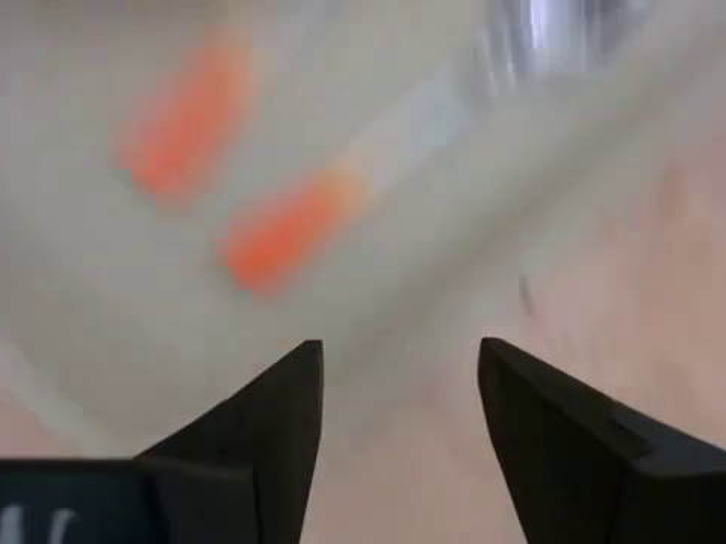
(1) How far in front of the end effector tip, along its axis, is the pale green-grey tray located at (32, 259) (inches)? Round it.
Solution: 2 in
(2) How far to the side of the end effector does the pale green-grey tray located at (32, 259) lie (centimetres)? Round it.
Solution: left by 11 cm
